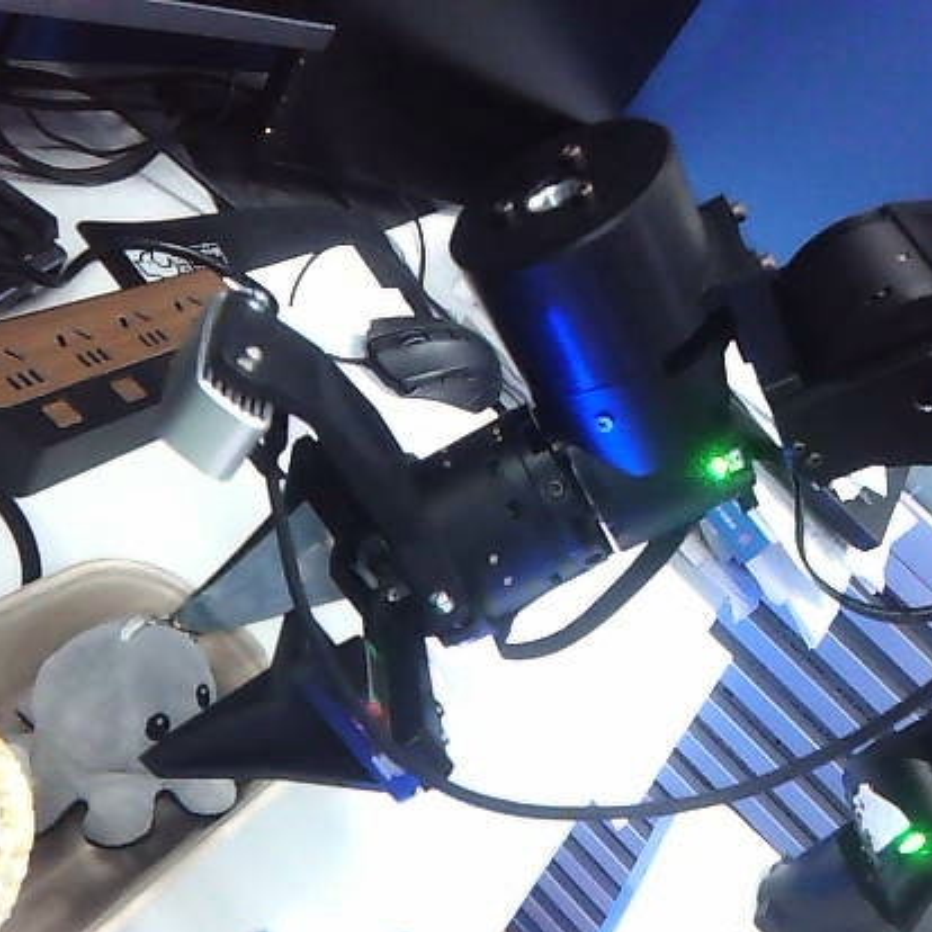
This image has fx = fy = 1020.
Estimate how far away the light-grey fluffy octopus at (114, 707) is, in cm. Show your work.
True size ≈ 7.1 cm
Edge pixels: (93, 627), (147, 831)
Size in pixels = √((147 - 93)² + (831 - 627)²) = 211 px
Depth = focal length · true size / size in pixels = 1020 · 7.1 / 211 = 34.3 cm
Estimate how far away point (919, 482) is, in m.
0.929
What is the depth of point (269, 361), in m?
0.280
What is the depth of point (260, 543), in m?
0.360
